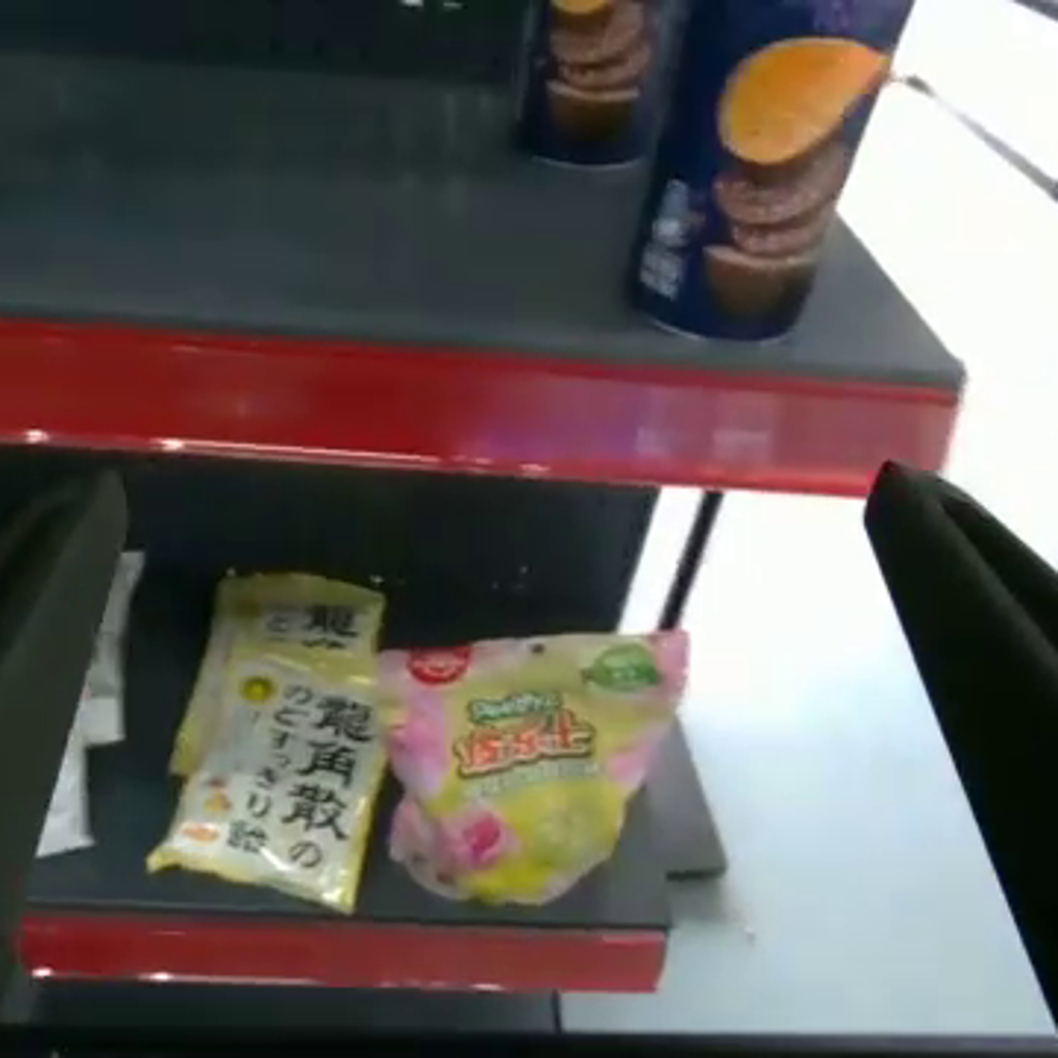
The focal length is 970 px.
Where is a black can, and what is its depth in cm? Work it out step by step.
Pixel: (783, 69)
Endpoints: (667, 123), (843, 182)
Span in pixels = sqrt((843 - 667)^2 + (182 - 123)^2) = 186 px
Physical span ≈ 5.7 cm
Depth = focal length * physical span / span in pixels = 970 * 5.7 / 186 = 29.7 cm
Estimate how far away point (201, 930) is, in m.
0.609
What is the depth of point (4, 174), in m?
0.400
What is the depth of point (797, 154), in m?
0.288
